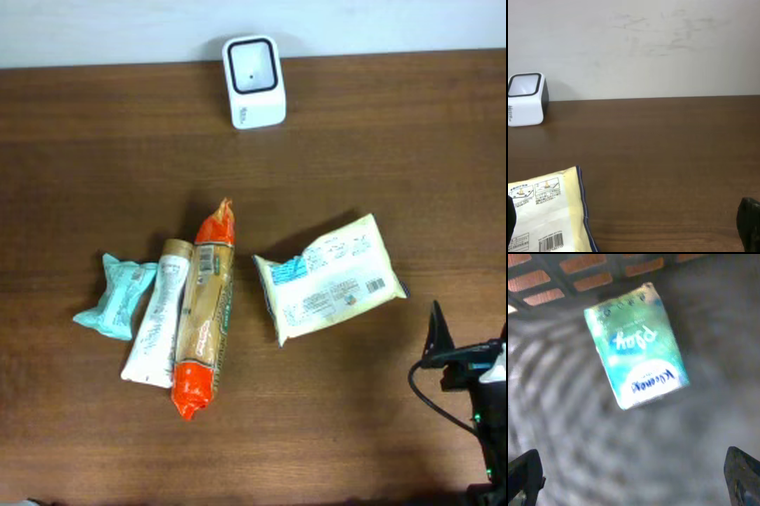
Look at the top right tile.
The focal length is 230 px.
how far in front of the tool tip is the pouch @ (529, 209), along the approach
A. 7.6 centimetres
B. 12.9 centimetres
B
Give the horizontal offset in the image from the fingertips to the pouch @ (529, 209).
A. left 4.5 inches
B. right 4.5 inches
A
